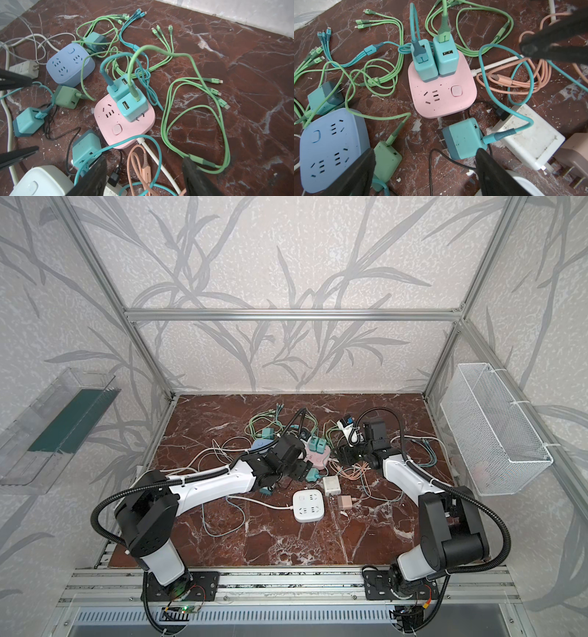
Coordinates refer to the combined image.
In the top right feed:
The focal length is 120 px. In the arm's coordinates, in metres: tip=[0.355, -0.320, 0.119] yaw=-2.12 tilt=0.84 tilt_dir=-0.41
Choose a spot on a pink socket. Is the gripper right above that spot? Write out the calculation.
Pink socket: pixel (442, 97)
Spot straight below the gripper: (434, 145)
Gap right in the image ≈ 0.016 m
Gap up in the image ≈ 0.064 m
Image right, in the arm's axes = (cos(yaw), sin(yaw)) = (cos(-2.12), sin(-2.12)) = (-0.522, -0.853)
Image up, in the arm's axes = (-sin(yaw), cos(yaw)) = (0.853, -0.522)
Move = gap right × image right + gap up × image up = 0.016 × (-0.522, -0.853) + 0.064 × (0.853, -0.522) = (0.046, -0.047) m
Target = tip + move = (0.355, -0.320) + (0.046, -0.047) = (0.401, -0.367) m
Distance to move = √(0.046² + (-0.047)²) = 0.066 m
Lined up (within 0.02 m)? 0.066 ≥ 0.02, so no
